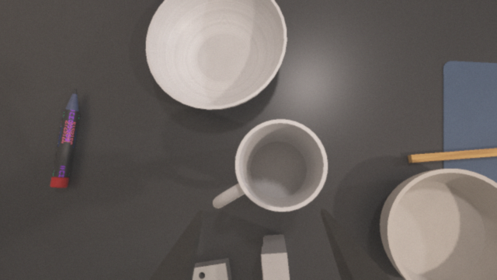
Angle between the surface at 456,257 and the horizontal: 0 degrees
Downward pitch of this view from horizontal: 80 degrees
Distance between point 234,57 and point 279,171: 15.6 centimetres
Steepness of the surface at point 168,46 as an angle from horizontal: 49 degrees
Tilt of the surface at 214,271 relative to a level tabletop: 0 degrees
